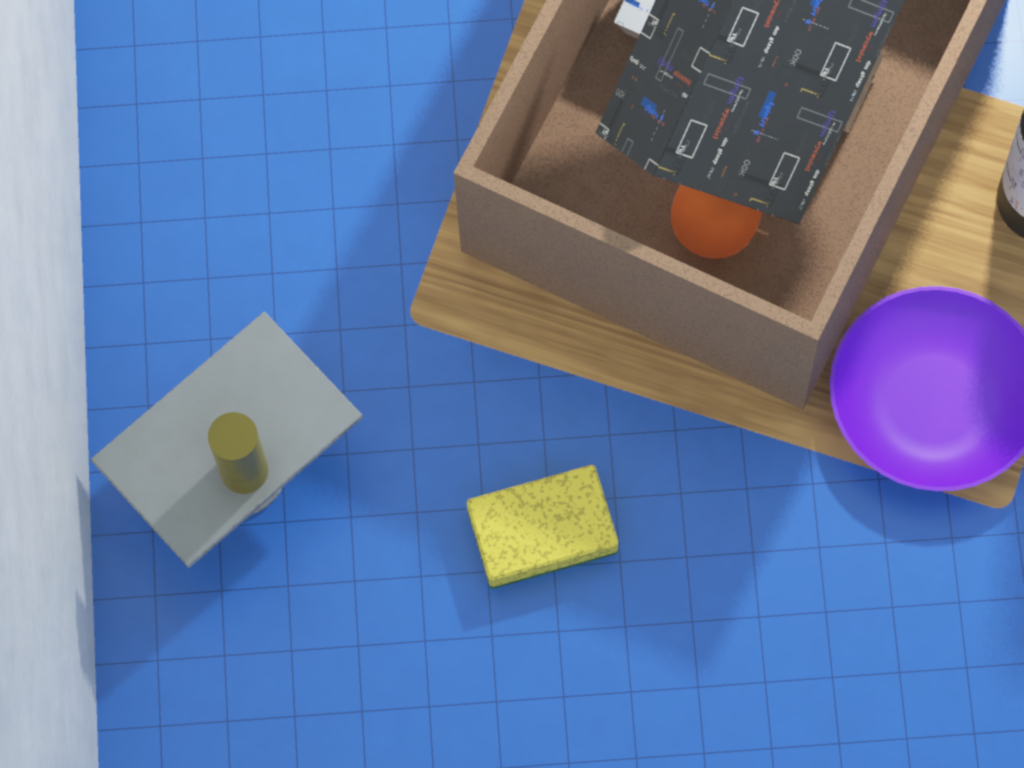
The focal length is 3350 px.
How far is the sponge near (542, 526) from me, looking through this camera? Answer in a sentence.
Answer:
Looking through the camera, the sponge near (542, 526) is about 2.56 m away.
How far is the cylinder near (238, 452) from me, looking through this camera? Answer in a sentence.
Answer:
Looking through the camera, the cylinder near (238, 452) is about 2.44 m away.
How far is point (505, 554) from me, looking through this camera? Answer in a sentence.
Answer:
Looking through the camera, point (505, 554) is about 2.56 m away.
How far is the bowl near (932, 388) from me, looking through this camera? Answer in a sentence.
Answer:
Looking through the camera, the bowl near (932, 388) is about 2.62 m away.
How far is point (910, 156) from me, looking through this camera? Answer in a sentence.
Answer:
Looking through the camera, point (910, 156) is about 2.51 m away.
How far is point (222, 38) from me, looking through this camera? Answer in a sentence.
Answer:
Looking through the camera, point (222, 38) is about 2.73 m away.
